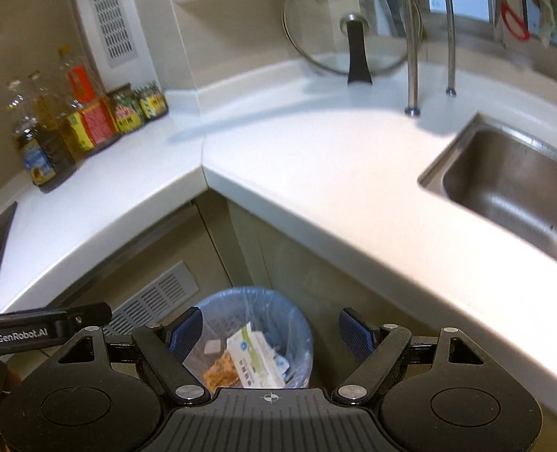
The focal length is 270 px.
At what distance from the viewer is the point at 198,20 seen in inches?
17.13

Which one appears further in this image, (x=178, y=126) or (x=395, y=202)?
(x=178, y=126)

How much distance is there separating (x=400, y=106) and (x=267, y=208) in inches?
13.56

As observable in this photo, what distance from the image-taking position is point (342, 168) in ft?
0.972

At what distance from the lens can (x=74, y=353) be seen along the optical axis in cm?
6.2

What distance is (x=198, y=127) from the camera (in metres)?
0.489

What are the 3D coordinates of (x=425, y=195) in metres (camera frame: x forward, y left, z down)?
(0.242, -0.143, -0.032)

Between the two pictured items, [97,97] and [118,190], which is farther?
[97,97]

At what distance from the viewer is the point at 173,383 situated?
0.185ft

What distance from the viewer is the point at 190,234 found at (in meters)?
0.418

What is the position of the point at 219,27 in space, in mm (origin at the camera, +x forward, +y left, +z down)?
(472, 118, -430)

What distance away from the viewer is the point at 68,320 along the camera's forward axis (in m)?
0.130

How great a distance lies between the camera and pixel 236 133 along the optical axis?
1.386ft

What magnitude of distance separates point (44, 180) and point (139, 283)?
1.167ft

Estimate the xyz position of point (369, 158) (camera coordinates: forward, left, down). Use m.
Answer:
(0.305, -0.106, -0.079)

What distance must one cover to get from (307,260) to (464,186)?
32.4cm

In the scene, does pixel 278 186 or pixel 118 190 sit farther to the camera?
pixel 118 190

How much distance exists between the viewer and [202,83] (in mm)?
515

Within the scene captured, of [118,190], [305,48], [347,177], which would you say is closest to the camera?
[347,177]

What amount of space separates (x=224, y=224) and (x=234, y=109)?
256 millimetres

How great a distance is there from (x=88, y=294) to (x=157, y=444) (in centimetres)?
38.5

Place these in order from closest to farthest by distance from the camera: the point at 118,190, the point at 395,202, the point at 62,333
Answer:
the point at 62,333, the point at 395,202, the point at 118,190

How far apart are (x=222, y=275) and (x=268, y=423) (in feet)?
1.540
